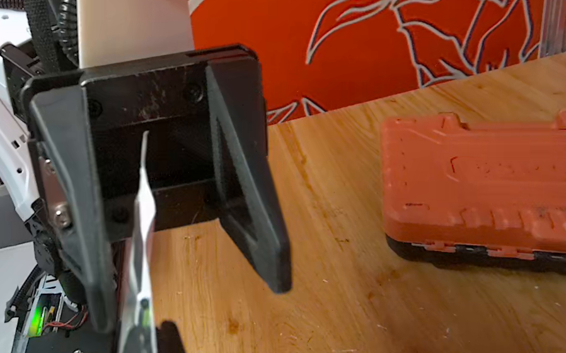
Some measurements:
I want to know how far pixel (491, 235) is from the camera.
Around 48.5 cm
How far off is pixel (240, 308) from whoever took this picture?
Around 49.1 cm
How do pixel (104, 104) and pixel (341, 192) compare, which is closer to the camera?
Pixel (104, 104)
